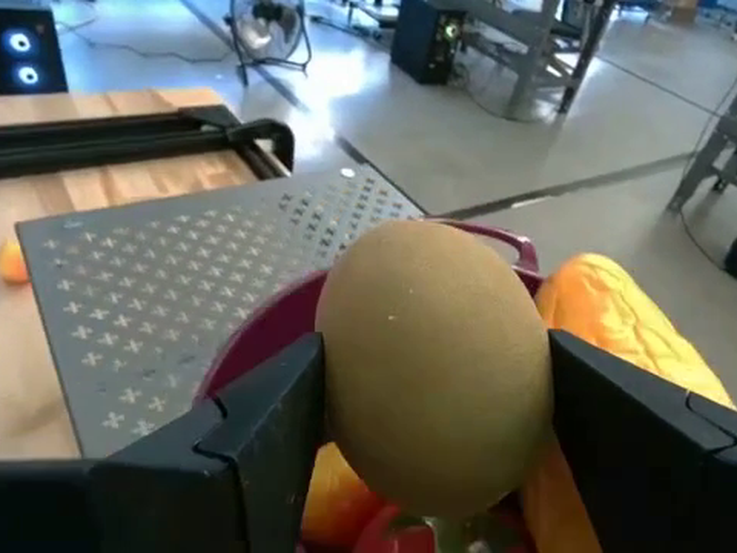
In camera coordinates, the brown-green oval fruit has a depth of 0.085 metres.
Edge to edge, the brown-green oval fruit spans 0.042 metres.
